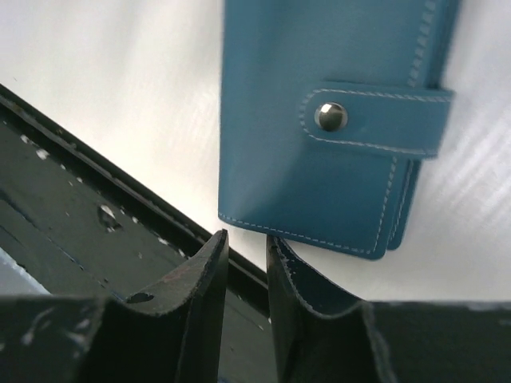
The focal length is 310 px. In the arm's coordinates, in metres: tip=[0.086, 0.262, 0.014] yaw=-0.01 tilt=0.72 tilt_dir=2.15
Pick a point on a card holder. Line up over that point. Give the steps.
Card holder: at (334, 112)
Spot straight below the gripper: (253, 231)
Gap right in the picture ≈ 0.039 m
Gap up in the picture ≈ 0.058 m
Picture right, in the arm's axes = (cos(yaw), sin(yaw)) = (cos(-0.01), sin(-0.01)) = (1.000, -0.010)
Picture up, in the arm's axes = (-sin(yaw), cos(yaw)) = (0.010, 1.000)
Move = gap right × picture right + gap up × picture up = 0.039 × (1.000, -0.010) + 0.058 × (0.010, 1.000) = (0.040, 0.058) m
Goal = tip + move = (0.086, 0.262) + (0.040, 0.058) = (0.126, 0.320) m
Distance to move = √(0.040² + 0.058²) = 0.070 m
Lined up already (within 0.02 m)? 0.070 ≥ 0.02, so no
